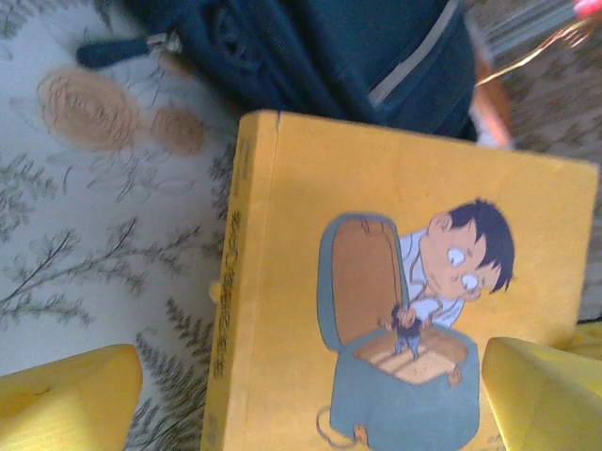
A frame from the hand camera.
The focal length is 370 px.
Report the depth value at pixel 414,330.
A. 30.7 centimetres
B. 14.3 centimetres
-> B. 14.3 centimetres
closer one? pixel 111,209 / pixel 546,28
A. pixel 546,28
B. pixel 111,209
-> B. pixel 111,209
Can you tell how far pixel 381,176 is from the camera?
A. 14.2 centimetres
B. 20.5 centimetres
-> A. 14.2 centimetres
Pixel 414,330 to pixel 555,317, how far?
A. 6.5 centimetres
B. 4.2 centimetres
-> A. 6.5 centimetres
Work out how far pixel 336,396 is from the camera's viewpoint.
A. 13.6 centimetres
B. 19.4 centimetres
-> A. 13.6 centimetres
Camera distance of pixel 2,229?
A. 21.9 centimetres
B. 36.7 centimetres
C. 13.0 centimetres
D. 7.7 centimetres
-> C. 13.0 centimetres
What's the depth of pixel 555,317 in this frame?
A. 15.4 centimetres
B. 27.8 centimetres
-> A. 15.4 centimetres
